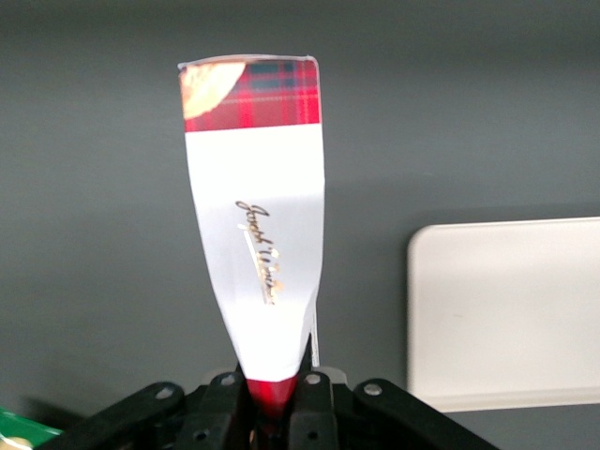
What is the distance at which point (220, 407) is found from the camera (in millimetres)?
99

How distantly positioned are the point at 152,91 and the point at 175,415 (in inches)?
15.78

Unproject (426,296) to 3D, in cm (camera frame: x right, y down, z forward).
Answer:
(15.9, 8.6, 46.7)

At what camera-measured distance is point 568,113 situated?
42.9 centimetres

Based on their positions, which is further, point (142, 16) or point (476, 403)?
point (476, 403)

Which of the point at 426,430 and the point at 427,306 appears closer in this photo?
the point at 426,430

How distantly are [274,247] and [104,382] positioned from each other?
19.38 inches

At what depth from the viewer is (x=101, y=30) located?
0.41 meters

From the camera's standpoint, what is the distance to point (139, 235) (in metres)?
0.44

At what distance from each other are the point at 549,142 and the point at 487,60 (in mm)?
124

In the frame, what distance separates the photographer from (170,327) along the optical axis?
1.529ft

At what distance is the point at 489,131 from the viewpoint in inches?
16.88

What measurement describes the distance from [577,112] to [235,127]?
1.612ft

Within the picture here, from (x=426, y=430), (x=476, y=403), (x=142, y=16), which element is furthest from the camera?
(x=476, y=403)

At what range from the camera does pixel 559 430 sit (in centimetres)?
50.7

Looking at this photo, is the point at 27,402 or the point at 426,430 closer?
the point at 426,430

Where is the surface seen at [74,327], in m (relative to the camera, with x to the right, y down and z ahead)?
(-0.293, 0.125, 0.463)

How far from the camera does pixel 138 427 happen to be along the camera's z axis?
9.6cm

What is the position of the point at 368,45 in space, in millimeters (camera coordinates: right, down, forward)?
(75, -209, 410)

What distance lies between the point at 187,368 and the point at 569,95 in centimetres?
58.0

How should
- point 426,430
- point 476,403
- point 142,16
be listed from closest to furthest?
point 426,430
point 142,16
point 476,403

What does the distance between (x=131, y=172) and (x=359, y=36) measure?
308 millimetres

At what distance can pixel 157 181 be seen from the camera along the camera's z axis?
43.3 cm
